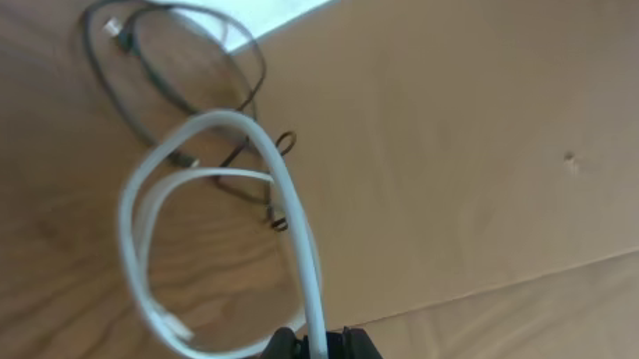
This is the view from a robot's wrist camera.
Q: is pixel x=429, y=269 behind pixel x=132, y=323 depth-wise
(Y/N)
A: Y
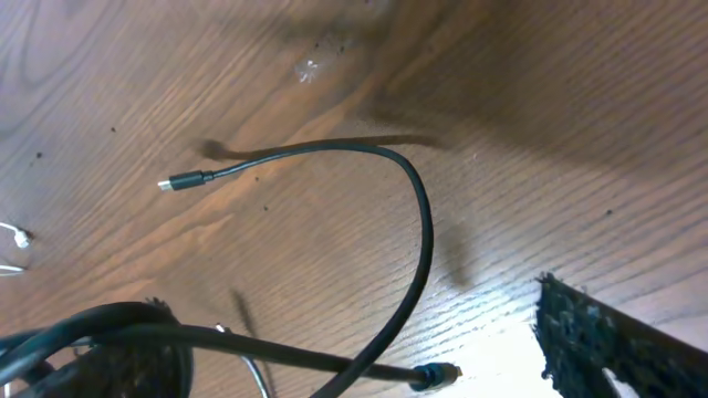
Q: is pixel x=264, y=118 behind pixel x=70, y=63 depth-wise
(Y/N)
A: N
